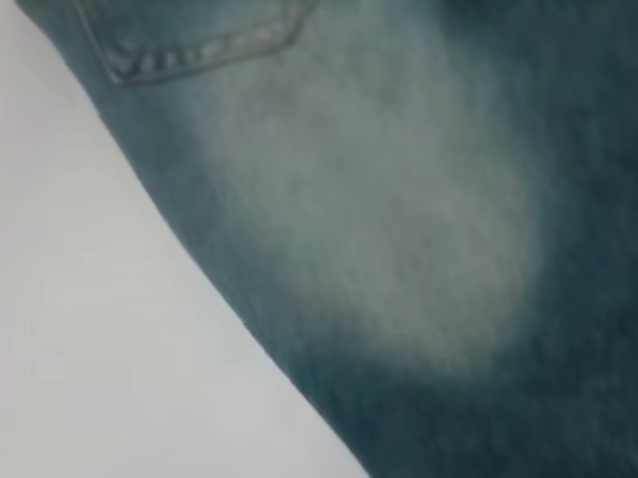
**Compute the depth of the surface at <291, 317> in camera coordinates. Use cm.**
32.0 cm or so.

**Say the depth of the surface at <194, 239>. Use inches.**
I'd say 13.9 in.

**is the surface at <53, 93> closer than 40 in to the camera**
yes

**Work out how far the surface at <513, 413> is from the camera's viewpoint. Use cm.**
27.6 cm from the camera.

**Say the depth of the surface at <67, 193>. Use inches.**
15.6 in.

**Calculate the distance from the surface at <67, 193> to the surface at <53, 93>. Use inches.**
roughly 1.9 in

